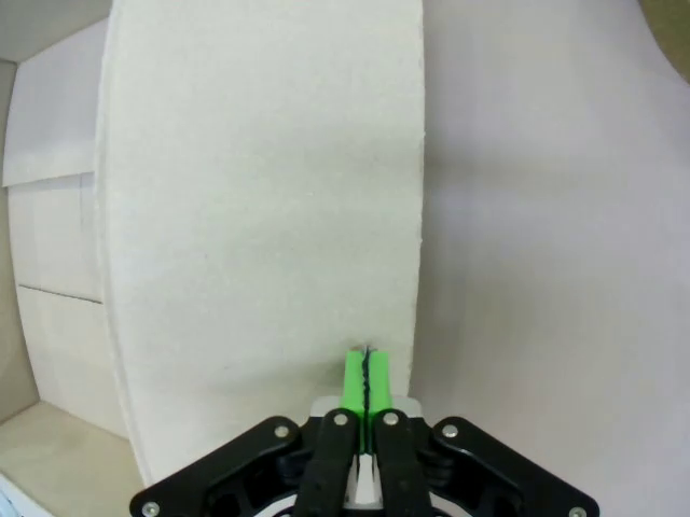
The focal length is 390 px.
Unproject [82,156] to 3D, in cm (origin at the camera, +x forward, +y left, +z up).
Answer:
(22.8, 19.3, 8.2)

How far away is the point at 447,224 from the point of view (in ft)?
0.627

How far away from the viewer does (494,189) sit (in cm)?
18.3

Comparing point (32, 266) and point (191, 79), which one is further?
point (32, 266)

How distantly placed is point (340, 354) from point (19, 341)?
0.350 meters

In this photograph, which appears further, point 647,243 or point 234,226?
point 647,243

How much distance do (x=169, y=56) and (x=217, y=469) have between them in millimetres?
127

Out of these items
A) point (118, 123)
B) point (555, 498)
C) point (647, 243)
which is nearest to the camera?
point (555, 498)

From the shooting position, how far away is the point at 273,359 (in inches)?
5.29

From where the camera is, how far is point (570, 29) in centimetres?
15.6

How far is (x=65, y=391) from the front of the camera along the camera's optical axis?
0.280 metres

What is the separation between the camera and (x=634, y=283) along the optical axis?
0.174 metres

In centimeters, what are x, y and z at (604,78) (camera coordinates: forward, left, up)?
(15.7, -14.1, 10.4)

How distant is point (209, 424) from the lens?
13.7cm

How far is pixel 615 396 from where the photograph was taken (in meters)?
0.186

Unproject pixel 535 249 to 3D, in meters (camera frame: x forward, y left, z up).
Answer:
(0.184, -0.099, 0.010)

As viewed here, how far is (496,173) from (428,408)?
13.6 centimetres

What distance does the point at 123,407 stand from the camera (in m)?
0.131

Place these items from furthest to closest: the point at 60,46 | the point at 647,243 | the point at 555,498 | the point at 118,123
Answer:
the point at 60,46 > the point at 647,243 > the point at 118,123 > the point at 555,498

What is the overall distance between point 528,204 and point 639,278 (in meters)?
0.082

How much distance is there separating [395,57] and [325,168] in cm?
4.5

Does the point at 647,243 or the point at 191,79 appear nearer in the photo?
the point at 191,79

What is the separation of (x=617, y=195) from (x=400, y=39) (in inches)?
5.68
